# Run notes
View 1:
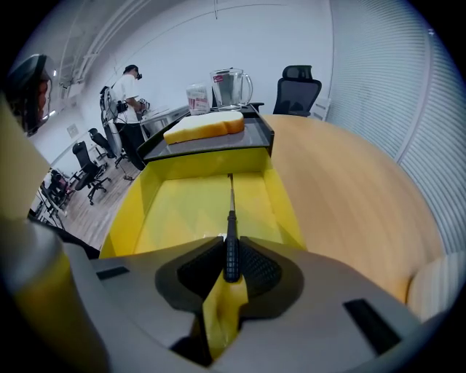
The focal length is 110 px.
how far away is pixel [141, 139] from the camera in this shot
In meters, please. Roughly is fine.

1.59

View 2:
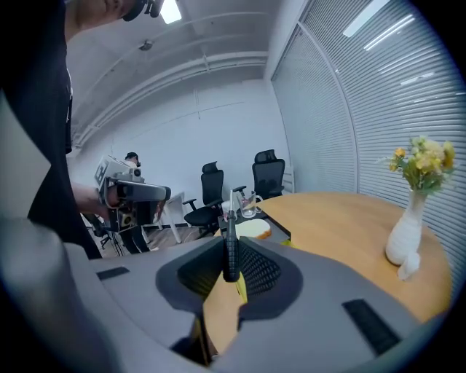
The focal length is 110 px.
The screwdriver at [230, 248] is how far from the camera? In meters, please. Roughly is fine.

0.10

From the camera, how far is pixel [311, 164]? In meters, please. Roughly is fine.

1.14

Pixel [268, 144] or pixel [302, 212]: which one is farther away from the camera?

pixel [268, 144]

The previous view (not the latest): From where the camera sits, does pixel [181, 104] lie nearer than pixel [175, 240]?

No.

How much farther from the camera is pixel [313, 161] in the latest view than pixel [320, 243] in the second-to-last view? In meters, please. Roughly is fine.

0.99

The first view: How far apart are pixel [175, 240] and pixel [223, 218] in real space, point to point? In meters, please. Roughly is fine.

0.07

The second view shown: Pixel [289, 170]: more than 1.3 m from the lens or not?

Yes.

